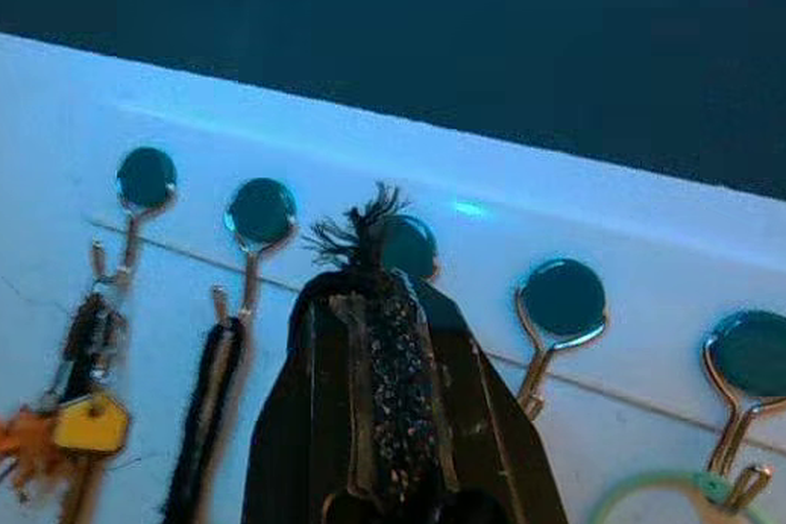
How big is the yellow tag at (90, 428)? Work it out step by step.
Real span ≈ 1.6 cm
Edge pixels: (87, 452), (96, 392)
Span in the image = √((96 - 87)² + (452 - 392)²) = 61 px
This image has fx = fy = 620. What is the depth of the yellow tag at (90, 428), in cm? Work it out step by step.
Depth = focal length × real span / span in the image = 620 × 1.6 / 61 = 16.3 cm
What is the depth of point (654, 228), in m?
0.130
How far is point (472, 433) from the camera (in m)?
0.071
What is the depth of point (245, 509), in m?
0.069
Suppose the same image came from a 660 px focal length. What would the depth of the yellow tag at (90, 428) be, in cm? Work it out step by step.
Depth = focal length × real span / span in the image = 660 × 1.6 / 61 = 17.3 cm
